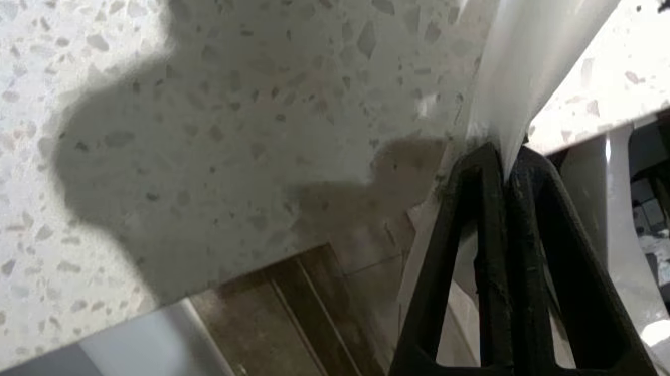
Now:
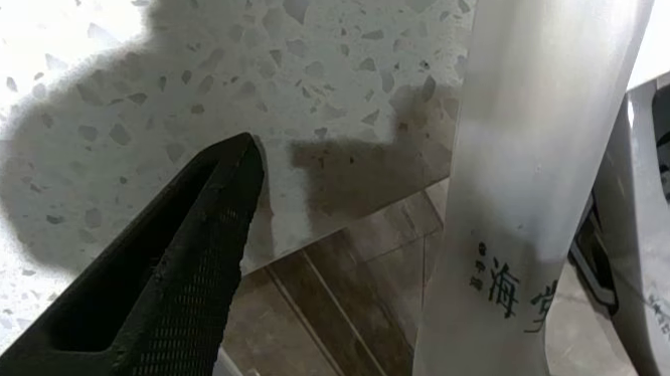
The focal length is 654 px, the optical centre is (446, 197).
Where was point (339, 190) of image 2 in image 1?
[384, 189]
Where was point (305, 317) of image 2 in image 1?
[296, 317]
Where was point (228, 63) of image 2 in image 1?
[309, 84]
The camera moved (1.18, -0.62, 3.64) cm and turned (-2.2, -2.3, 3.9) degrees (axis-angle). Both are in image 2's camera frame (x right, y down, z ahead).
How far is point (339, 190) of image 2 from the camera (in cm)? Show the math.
In image 1: (384, 189)
Lens distortion: small
With the camera's turn undone = (384, 189) rotated by (2.2, 2.3, -3.9) degrees = (409, 167)
Parallax in x = 409 - 339 = 70 px
Pixels from centre = 409 - 446 = -37 px
Depth = (focal length · move right - pixels from centre · move ahead) / parallax = (654 · 1.18 - (-37) · 3.64) / 70 = (771.72 - (-134.68)) / 70 = 906.4 / 70 = 12.9 cm
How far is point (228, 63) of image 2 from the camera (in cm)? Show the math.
In image 1: (309, 84)
Lens distortion: small
With the camera's turn undone = (309, 84) rotated by (2.2, 2.3, -3.9) degrees = (327, 68)
Parallax in x = 327 - 228 = 99 px
Pixels from centre = 327 - 446 = -119 px
Depth = (focal length · move right - pixels from centre · move ahead) / parallax = (654 · 1.18 - (-119) · 3.64) / 99 = (771.72 - (-433.16)) / 99 = 1204.88 / 99 = 12.2 cm
